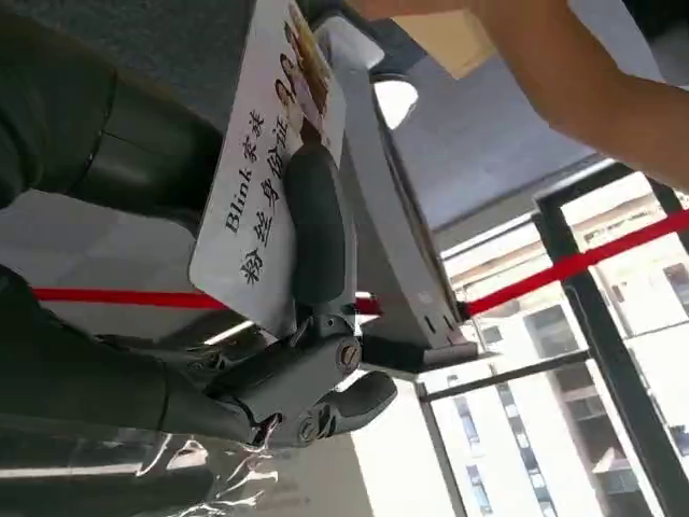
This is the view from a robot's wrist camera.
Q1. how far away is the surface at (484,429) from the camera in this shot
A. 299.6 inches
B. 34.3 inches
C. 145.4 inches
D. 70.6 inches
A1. C

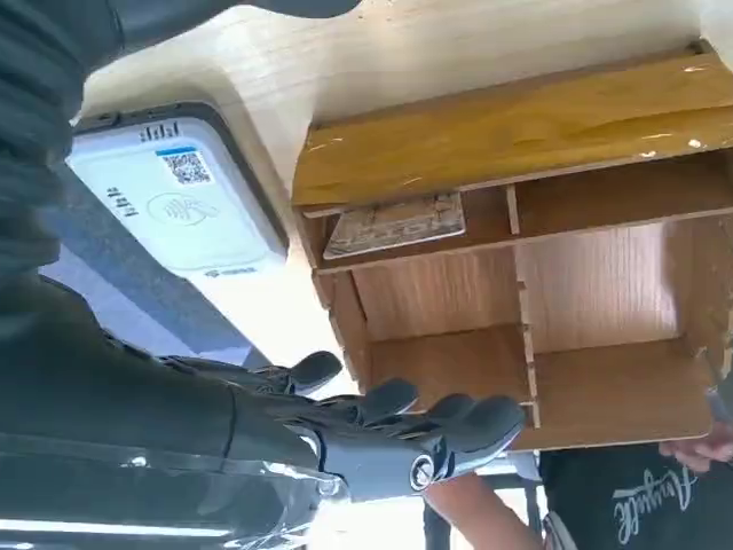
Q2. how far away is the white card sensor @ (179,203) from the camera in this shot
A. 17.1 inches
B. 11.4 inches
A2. B

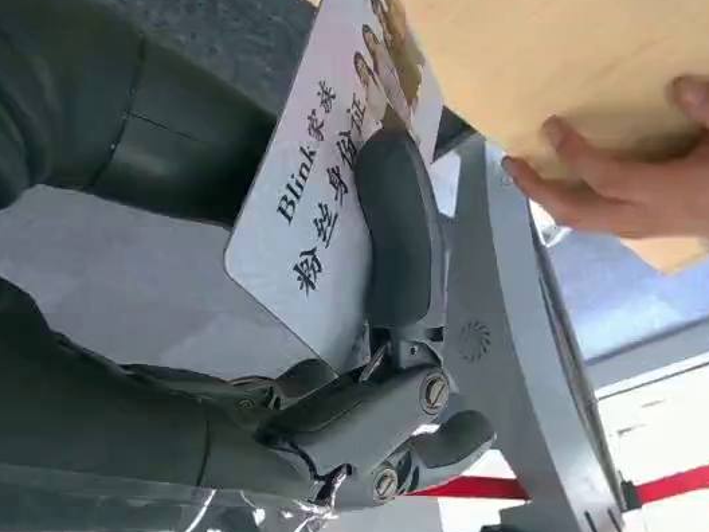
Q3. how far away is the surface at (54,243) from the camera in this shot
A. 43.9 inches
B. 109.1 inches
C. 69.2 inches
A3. C

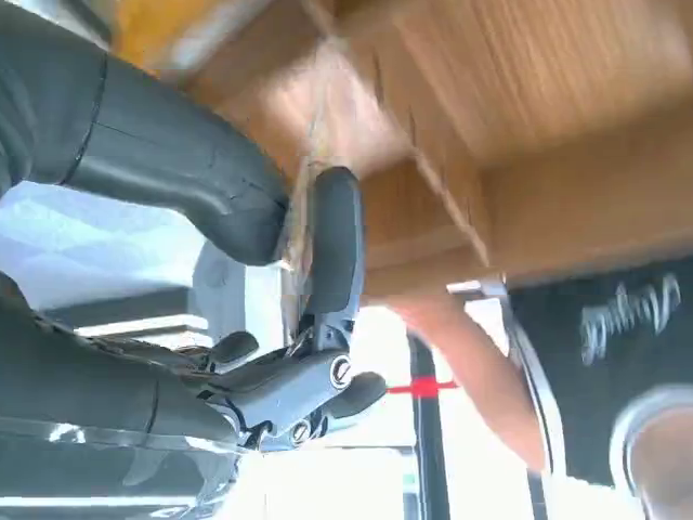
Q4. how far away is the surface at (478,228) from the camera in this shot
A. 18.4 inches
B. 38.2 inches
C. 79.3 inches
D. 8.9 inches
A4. D

